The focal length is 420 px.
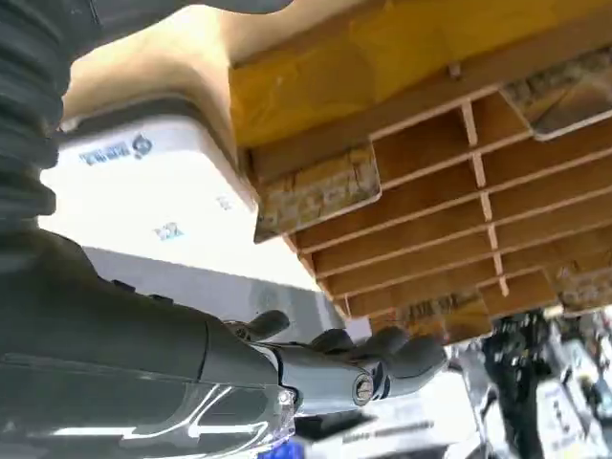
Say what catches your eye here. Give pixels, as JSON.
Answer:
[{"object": "card", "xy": [317, 192]}, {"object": "rack", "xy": [541, 182]}]

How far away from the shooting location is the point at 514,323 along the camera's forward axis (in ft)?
6.58

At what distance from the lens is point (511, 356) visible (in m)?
1.91

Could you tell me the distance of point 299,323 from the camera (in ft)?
5.06

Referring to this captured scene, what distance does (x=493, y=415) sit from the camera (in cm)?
175.6
